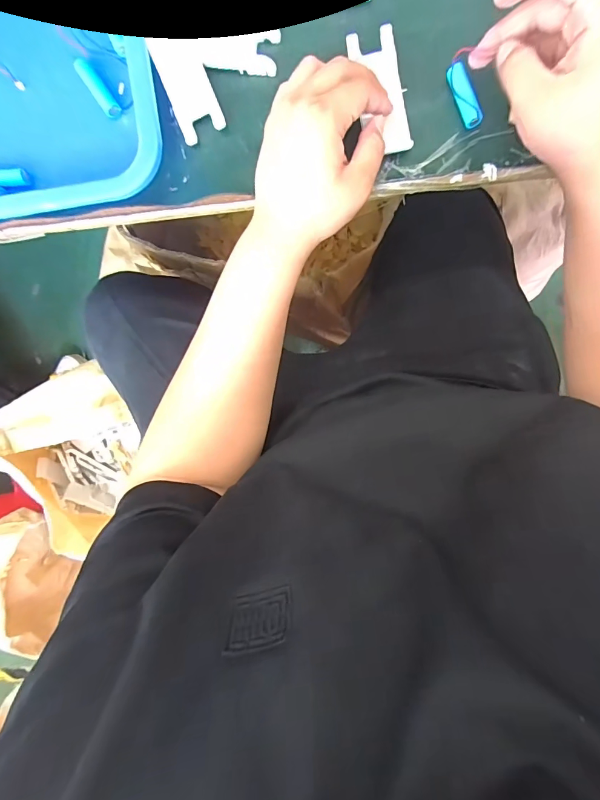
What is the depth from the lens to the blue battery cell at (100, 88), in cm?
34.2
